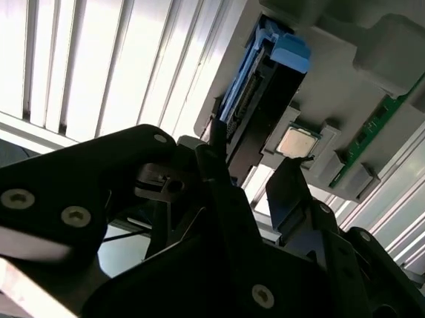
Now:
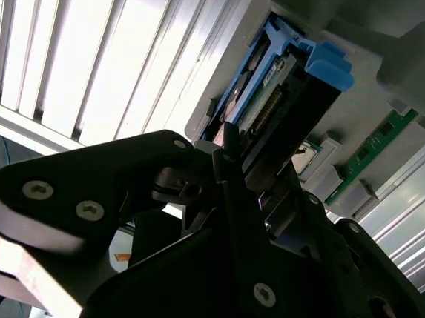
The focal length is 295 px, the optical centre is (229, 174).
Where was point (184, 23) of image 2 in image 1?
[183, 31]
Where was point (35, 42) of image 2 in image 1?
[55, 62]
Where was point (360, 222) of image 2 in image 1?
[366, 204]
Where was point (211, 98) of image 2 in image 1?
[215, 98]
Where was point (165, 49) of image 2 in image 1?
[170, 57]
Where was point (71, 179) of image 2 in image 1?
on the gripper
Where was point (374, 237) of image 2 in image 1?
[385, 216]
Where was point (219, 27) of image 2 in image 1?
[215, 32]
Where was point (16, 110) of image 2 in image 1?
[43, 127]
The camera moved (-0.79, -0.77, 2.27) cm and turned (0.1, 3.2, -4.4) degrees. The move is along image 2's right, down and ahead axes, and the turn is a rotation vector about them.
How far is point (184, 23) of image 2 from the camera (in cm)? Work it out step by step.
Same point in image 1: (183, 31)
Lens distortion: small
With the camera's turn undone = (183, 31) rotated by (-0.1, -3.2, 4.4) degrees = (177, 27)
Disparity in x = 177 - 184 = -7 px, too small to triangulate
Estimated depth ≈ 24.2 cm
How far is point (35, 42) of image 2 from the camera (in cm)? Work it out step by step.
Same point in image 1: (55, 62)
Lens distortion: small
With the camera's turn undone = (55, 62) rotated by (-0.1, -3.2, 4.4) degrees = (42, 45)
Disparity in x = 42 - 35 = 7 px, too small to triangulate
Estimated depth ≈ 25.6 cm
